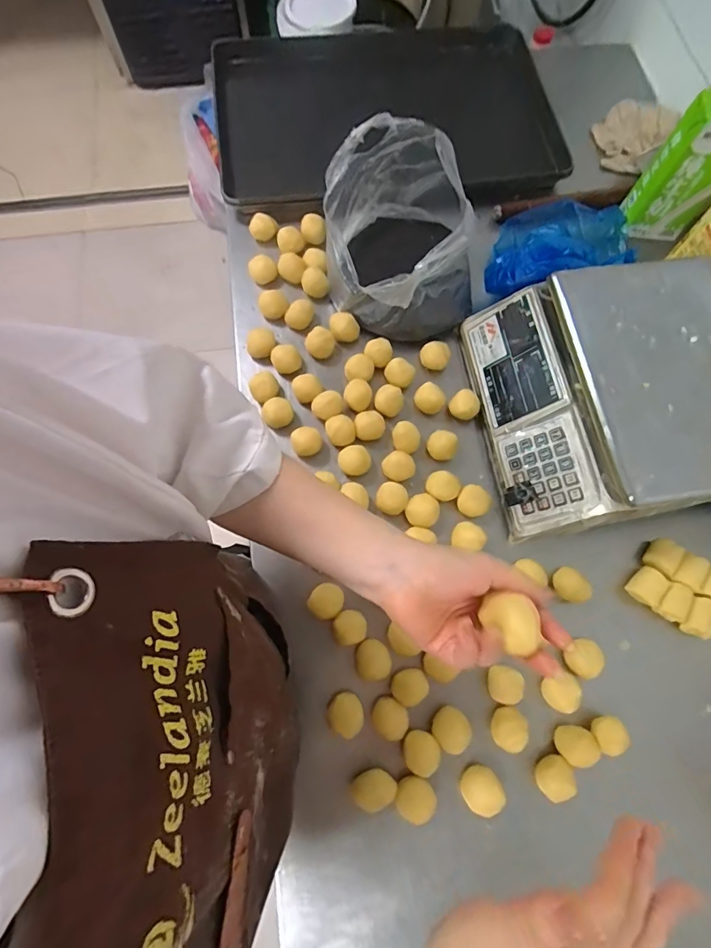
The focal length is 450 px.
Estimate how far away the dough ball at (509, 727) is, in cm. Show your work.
Edges: (509, 706), (509, 753)
Physical size ≈ 5.4 cm
Size in the image = 753 − 706 = 47 px
Distance from the camera = focal length × physical size / size in the image = 450 × 5.4 / 47 = 51.7 cm
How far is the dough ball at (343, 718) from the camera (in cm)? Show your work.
Edges: (345, 690), (345, 739)
Physical size ≈ 5.8 cm
Size in the image = 739 − 690 = 49 px
Distance from the camera = focal length × physical size / size in the image = 450 × 5.8 / 49 = 53.3 cm
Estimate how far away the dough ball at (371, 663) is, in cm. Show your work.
Edges: (373, 638), (373, 682)
Physical size ≈ 5.3 cm
Size in the image = 682 − 638 = 44 px
Distance from the camera = focal length × physical size / size in the image = 450 × 5.3 / 44 = 54.2 cm
